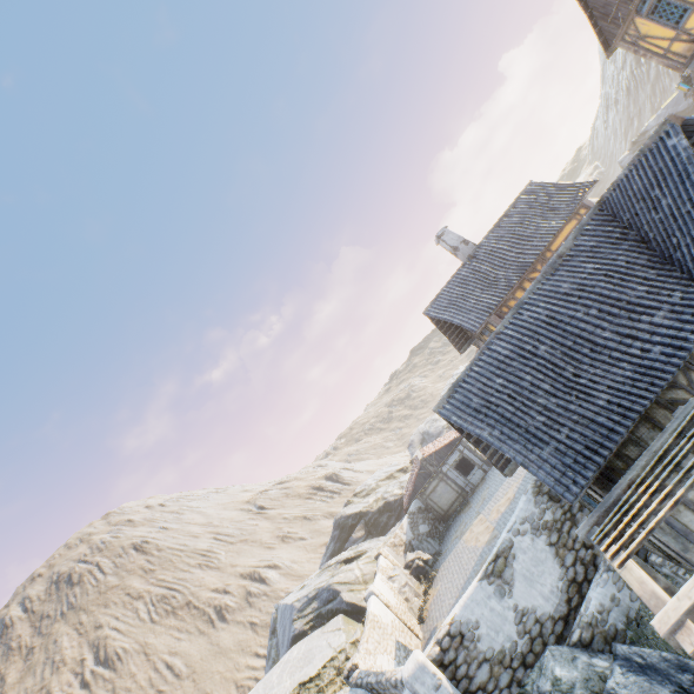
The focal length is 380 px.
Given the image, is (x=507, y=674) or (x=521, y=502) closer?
(x=507, y=674)

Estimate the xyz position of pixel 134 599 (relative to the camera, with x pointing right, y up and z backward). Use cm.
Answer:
(-3206, -3815, -5755)

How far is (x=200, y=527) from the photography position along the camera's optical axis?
7262 centimetres

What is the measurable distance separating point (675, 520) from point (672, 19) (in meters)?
18.4

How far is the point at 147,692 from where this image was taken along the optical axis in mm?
42917

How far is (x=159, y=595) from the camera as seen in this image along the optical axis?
55.9 metres

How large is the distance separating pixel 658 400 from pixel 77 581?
88.6 meters

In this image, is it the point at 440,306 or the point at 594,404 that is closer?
the point at 594,404

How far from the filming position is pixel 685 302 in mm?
7980

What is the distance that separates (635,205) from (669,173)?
120 centimetres

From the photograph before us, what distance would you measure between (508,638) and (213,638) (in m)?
51.4

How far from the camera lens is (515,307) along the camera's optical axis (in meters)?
10.6

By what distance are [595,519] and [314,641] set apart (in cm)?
1990

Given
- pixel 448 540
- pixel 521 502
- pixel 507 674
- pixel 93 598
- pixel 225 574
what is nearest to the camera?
pixel 507 674

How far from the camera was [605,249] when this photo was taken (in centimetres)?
999

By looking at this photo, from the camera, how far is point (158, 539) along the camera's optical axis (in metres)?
69.9

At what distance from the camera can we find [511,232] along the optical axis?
20.6 m

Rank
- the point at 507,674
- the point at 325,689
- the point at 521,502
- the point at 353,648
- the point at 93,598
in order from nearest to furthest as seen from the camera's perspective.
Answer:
1. the point at 507,674
2. the point at 521,502
3. the point at 325,689
4. the point at 353,648
5. the point at 93,598

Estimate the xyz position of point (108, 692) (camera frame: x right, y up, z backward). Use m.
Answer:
(-27.97, -40.60, -44.87)

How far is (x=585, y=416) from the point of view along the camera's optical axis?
7899 mm

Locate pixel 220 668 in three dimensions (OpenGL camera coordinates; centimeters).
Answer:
(-1398, -3569, -4225)

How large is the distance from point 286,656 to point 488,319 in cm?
2075
